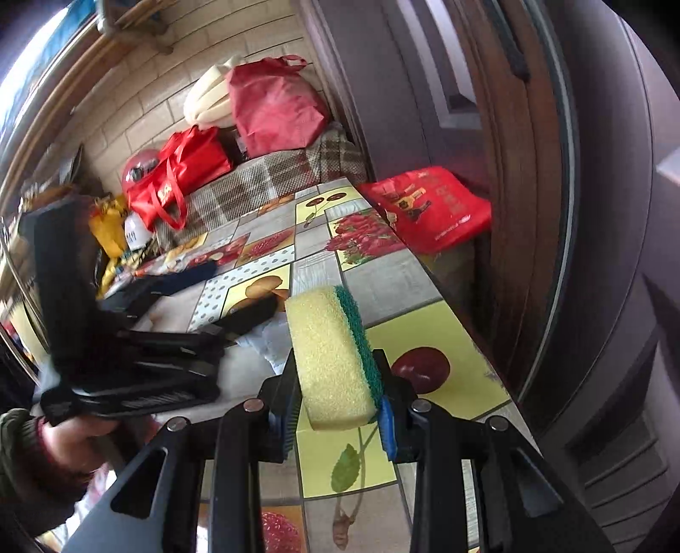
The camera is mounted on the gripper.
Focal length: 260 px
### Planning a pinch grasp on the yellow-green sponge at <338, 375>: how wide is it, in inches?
1.1in.

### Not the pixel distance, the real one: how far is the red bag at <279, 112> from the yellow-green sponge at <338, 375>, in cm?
72.2cm.

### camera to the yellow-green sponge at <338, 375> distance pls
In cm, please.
8.9cm.

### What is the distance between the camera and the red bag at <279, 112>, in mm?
582mm.

